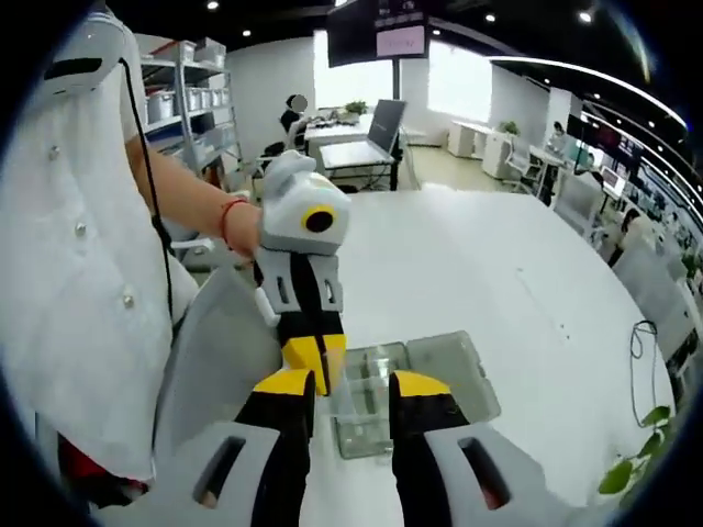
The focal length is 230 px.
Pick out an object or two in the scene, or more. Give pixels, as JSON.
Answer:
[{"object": "box", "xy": [439, 374]}]

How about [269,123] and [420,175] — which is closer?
[420,175]

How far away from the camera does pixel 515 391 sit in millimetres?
282

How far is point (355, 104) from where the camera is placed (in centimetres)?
258.4

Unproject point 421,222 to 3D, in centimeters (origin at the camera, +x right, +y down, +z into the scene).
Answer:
(20.5, -13.9, 66.6)

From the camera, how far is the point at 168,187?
23.5 centimetres

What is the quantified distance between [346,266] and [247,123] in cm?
442.7

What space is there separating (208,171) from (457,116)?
4717 mm

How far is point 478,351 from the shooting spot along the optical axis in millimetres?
351

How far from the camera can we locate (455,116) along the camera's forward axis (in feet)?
12.472

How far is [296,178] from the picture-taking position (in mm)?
174

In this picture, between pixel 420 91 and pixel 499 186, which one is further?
pixel 420 91

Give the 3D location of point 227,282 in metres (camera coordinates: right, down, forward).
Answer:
(-0.194, 0.022, 0.326)

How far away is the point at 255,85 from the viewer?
296.8cm

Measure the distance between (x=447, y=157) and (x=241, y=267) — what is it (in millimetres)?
4303

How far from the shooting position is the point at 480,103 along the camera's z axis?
11.570 feet

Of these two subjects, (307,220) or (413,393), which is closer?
(413,393)

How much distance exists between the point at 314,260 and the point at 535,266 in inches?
24.85
